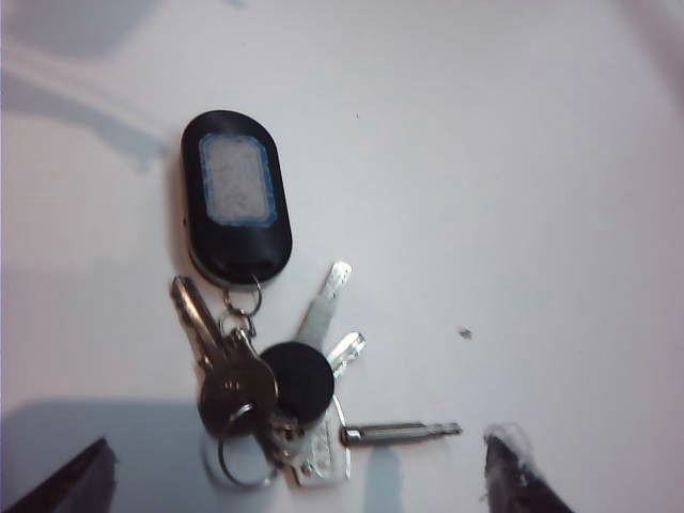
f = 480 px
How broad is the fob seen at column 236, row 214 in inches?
Approx. 1.3 inches
